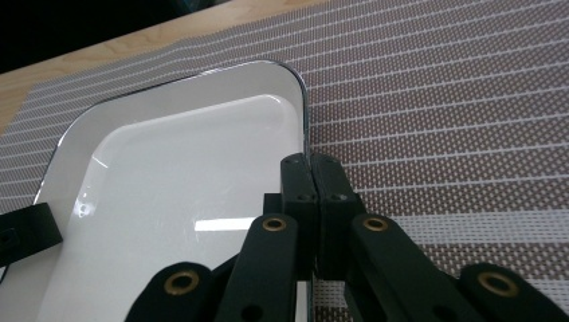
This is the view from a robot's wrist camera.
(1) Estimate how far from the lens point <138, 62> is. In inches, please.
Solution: Point <138, 62> sits about 9.6 in away.
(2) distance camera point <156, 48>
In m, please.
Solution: About 0.247 m.
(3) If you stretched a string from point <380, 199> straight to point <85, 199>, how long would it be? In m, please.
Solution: ~0.172 m
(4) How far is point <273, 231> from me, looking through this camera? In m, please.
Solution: 0.066 m from the camera.
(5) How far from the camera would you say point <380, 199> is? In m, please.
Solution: The camera is 0.123 m from point <380, 199>.
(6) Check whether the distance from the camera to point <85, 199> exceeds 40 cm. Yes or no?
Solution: No
